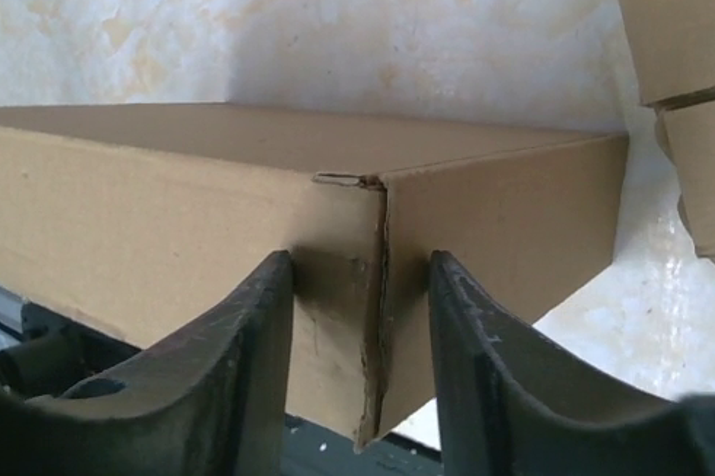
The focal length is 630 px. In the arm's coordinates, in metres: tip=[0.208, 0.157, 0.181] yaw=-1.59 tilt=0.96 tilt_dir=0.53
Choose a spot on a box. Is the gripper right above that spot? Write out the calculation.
Box: at (115, 207)
Where the gripper would land: (364, 261)
Offset right in the image ≈ -0.082 m
Offset up in the image ≈ 0.006 m
Image right, in the arm's axes = (cos(yaw), sin(yaw)) = (cos(-1.59), sin(-1.59)) = (-0.019, -1.000)
Image up, in the arm's axes = (-sin(yaw), cos(yaw)) = (1.000, -0.019)
Move = offset right * image right + offset up * image up = -0.082 * (-0.019, -1.000) + 0.006 * (1.000, -0.019) = (0.008, 0.082) m
Target = tip + move = (0.208, 0.157) + (0.008, 0.082) = (0.216, 0.239) m
Length of the move = sqrt(0.008^2 + 0.082^2) = 0.082 m
Lined up (within 0.02 m)? 0.082 >= 0.02, so no
